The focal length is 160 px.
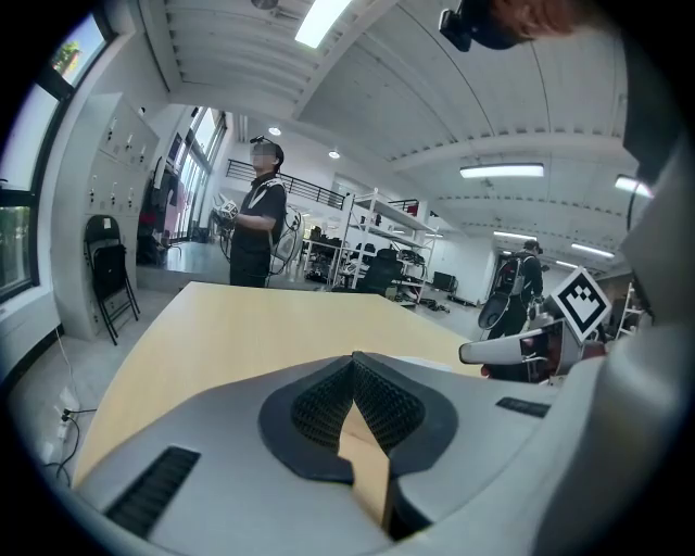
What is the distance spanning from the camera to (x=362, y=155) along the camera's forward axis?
2.432 metres

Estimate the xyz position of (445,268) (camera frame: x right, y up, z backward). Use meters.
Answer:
(3.413, 0.302, -5.395)

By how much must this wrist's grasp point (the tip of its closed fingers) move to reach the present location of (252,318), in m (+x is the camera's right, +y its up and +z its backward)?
(-0.288, -0.066, -0.310)

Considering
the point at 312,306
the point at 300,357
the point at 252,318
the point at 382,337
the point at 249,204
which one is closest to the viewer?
the point at 300,357

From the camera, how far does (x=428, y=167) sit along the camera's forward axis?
2.507m

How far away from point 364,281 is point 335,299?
1389 mm

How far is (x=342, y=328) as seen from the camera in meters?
0.514

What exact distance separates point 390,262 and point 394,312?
1360mm

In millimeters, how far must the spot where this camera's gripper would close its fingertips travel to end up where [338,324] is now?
439

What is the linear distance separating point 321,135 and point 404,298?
10.765 feet

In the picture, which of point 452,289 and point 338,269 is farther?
point 452,289

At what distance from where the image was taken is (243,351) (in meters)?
0.289

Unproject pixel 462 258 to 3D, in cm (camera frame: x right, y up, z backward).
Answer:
(392.9, 64.3, -511.6)

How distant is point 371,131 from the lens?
1.958m

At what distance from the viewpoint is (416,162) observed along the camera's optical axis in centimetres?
226.2

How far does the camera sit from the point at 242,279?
37.68 inches

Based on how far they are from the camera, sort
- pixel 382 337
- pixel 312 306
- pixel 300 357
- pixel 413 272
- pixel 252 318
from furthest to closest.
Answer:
pixel 413 272, pixel 312 306, pixel 382 337, pixel 252 318, pixel 300 357

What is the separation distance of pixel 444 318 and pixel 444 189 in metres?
2.898

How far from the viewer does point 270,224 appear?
35.92 inches

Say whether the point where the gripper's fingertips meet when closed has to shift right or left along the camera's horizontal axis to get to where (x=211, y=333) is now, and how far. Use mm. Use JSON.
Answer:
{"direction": "left", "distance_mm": 325}

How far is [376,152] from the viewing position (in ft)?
8.131

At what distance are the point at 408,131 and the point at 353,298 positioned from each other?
8.093ft

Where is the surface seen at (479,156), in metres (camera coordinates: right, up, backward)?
(1.760, 1.649, -1.586)

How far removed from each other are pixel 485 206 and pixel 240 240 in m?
4.614

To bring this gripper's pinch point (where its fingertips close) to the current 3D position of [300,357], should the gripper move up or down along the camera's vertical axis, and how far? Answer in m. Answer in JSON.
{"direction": "down", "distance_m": 0.123}

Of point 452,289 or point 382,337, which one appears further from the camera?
point 452,289
